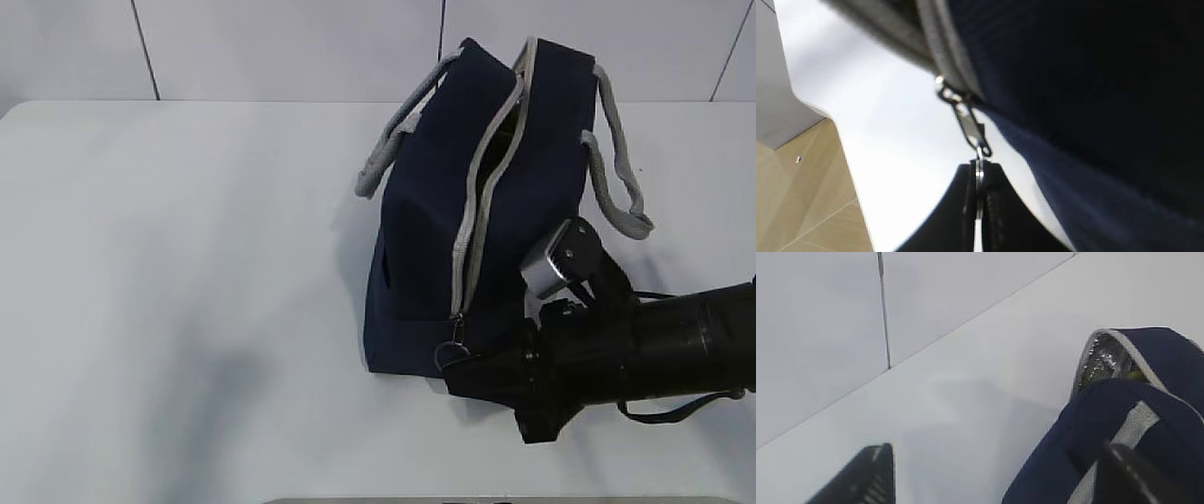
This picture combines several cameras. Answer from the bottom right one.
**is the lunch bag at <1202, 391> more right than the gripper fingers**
yes

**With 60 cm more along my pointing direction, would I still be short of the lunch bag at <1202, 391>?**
no

